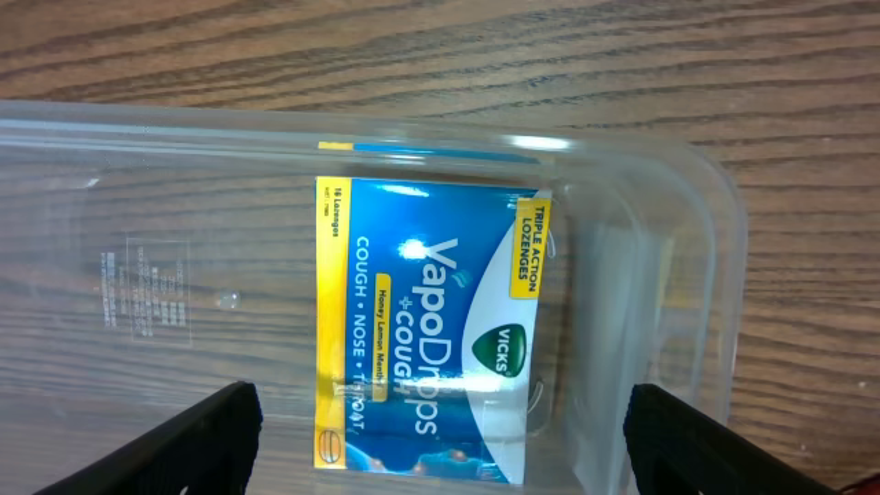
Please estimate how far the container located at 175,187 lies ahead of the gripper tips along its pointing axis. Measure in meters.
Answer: ~0.119 m
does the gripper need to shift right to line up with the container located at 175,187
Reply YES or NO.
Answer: NO
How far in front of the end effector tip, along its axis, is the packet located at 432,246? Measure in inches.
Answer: ~2.6 in
